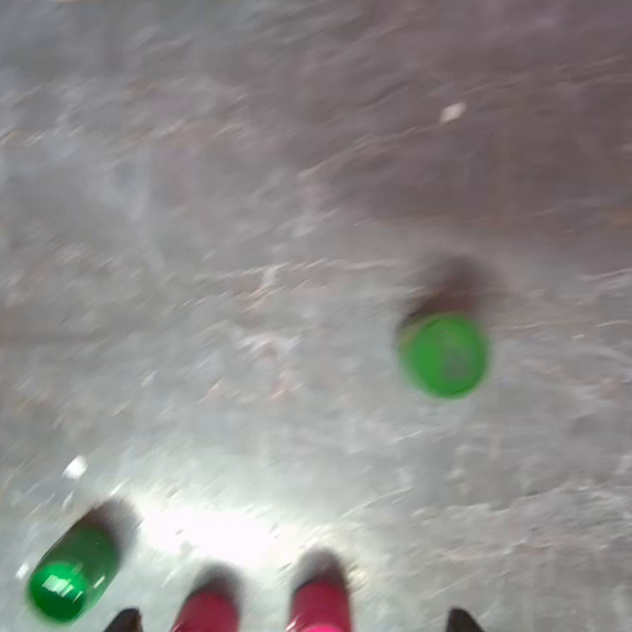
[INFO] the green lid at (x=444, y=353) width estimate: 0.032 m
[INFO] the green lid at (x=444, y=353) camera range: 0.192 m
